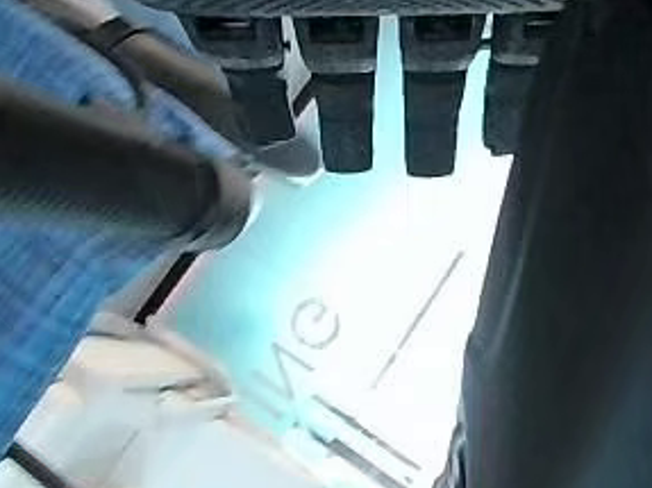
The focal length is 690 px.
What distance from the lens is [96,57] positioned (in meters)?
0.310

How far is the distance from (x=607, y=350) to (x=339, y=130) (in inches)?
4.57

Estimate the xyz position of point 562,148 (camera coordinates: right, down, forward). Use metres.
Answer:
(0.021, -0.009, 0.060)

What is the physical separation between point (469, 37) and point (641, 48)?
0.081m

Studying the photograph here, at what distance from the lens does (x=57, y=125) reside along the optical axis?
13.0cm

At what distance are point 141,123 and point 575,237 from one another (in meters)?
0.117

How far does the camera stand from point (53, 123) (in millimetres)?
130

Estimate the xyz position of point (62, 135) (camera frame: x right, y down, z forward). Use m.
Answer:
(-0.047, -0.020, 0.131)

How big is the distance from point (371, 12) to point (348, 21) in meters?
0.051

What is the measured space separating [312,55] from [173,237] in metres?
0.054

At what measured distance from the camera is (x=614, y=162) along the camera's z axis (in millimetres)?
53

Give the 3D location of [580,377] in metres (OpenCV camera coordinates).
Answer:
(0.022, 0.012, 0.058)

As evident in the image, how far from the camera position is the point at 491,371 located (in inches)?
2.84

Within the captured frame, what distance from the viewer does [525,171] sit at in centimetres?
6.7

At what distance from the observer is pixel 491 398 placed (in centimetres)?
7.2

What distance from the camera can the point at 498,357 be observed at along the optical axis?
0.070 meters

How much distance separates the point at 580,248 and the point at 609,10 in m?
0.020

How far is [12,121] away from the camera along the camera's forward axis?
0.122 meters
